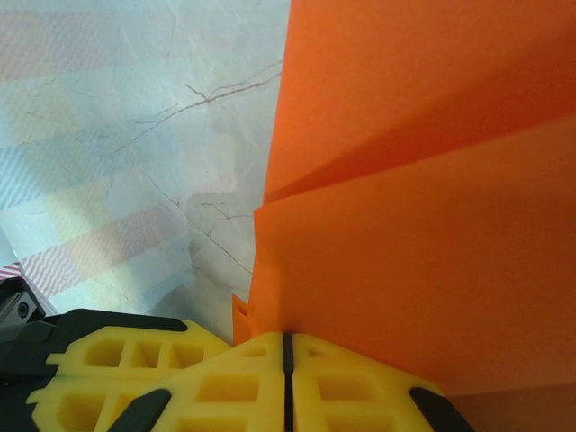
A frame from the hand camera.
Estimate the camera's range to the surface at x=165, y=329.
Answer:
11.7 centimetres
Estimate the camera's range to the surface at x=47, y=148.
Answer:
17.8 centimetres
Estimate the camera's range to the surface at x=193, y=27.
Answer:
7.2 centimetres
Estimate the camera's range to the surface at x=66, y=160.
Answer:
16.5 centimetres
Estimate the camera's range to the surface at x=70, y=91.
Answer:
12.8 centimetres
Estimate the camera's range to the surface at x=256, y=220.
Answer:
8.0 centimetres
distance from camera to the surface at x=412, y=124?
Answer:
4.8 centimetres
